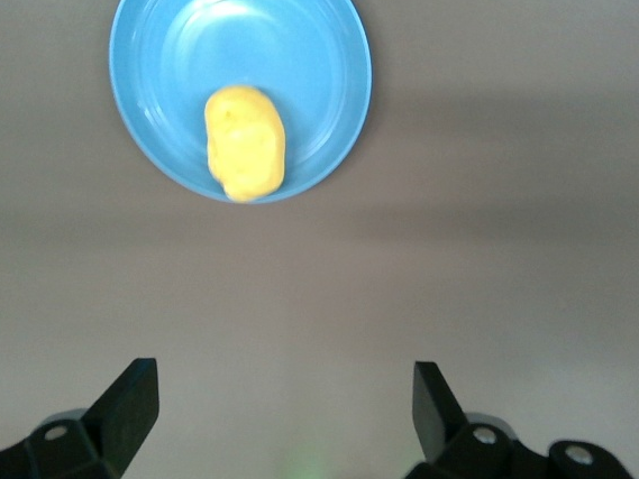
> Estimate the actual length of the potato. A rough figure will do. Spell it out.
Nine centimetres.
> How wide should I open the fingers to get around the potato? A rough figure will do. Spell it out.
Six centimetres.
> How much distance lies between the plate near (294, 31) and the potato near (245, 143), point to point? A rough figure will do. Spell it out.
Ten centimetres.
